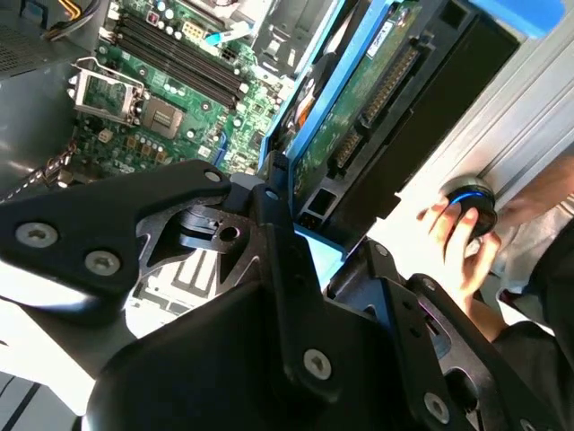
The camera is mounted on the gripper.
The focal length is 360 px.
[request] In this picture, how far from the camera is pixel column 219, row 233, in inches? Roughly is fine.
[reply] 5 inches.
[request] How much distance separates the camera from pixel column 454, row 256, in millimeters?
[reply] 430 millimeters.
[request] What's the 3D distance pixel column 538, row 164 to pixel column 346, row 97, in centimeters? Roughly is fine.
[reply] 42 centimeters.
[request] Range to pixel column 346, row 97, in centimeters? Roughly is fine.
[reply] 12 centimeters.
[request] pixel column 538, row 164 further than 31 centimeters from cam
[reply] Yes.
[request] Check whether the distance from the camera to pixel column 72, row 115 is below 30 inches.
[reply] Yes.
